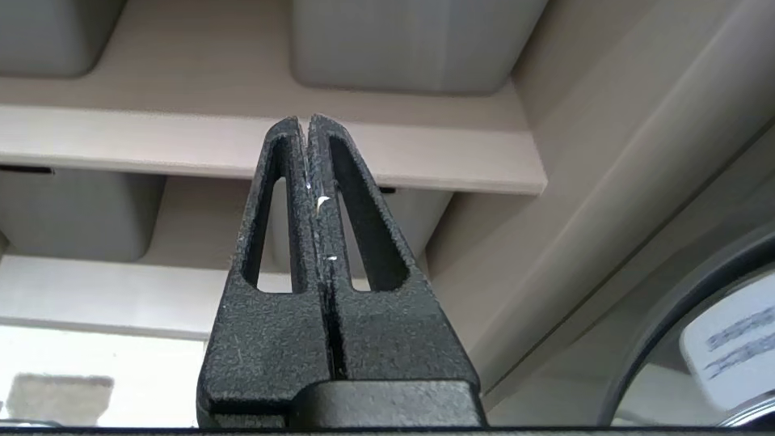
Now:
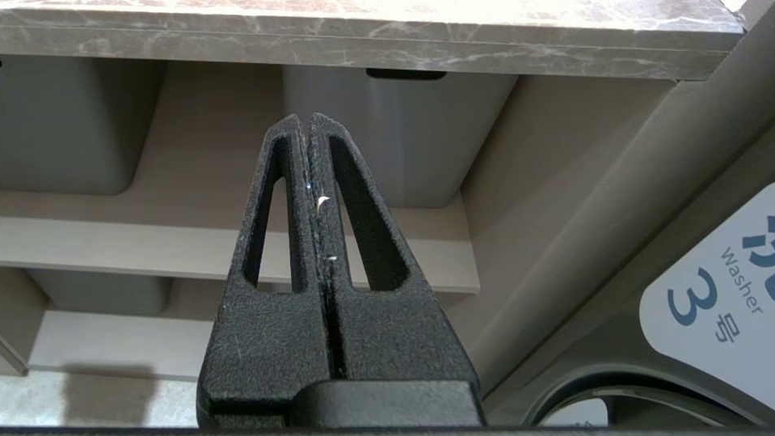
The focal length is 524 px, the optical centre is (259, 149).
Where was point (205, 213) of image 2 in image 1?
[190, 100]
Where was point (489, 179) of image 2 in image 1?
[563, 37]
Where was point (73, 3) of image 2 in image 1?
out of view
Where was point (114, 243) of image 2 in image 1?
[70, 132]
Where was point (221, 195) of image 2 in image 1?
[210, 81]
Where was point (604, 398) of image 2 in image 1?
out of view
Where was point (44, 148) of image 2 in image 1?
out of view
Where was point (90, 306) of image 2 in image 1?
[56, 249]
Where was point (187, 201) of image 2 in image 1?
[167, 86]
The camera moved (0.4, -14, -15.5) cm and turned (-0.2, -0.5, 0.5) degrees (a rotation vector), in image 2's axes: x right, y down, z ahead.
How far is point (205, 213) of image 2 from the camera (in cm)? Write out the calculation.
In image 1: (190, 100)
Lens distortion: small
With the camera's turn undone = (190, 100) rotated by (0.2, 0.5, -0.5) degrees = (194, 99)
Parallax in y = 99 - 213 = -114 px
Pixels from centre = 99 - 149 = -50 px
Depth = (focal length * move down - pixels from centre * move ahead) / parallax = (524 * (-14) - (-50) * (-15.5)) / (-114) = (-7336 - 775) / (-114) = -8111 / (-114) = 71.1 cm
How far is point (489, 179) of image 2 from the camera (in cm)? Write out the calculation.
In image 1: (563, 37)
Lens distortion: small
With the camera's turn undone = (563, 37) rotated by (0.2, 0.5, -0.5) degrees = (568, 32)
Parallax in y = 32 - 179 = -147 px
Pixels from centre = 32 - 149 = -117 px
Depth = (focal length * move down - pixels from centre * move ahead) / parallax = (524 * (-14) - (-117) * (-15.5)) / (-147) = (-7336 - 1813.5) / (-147) = -9149.5 / (-147) = 62.2 cm
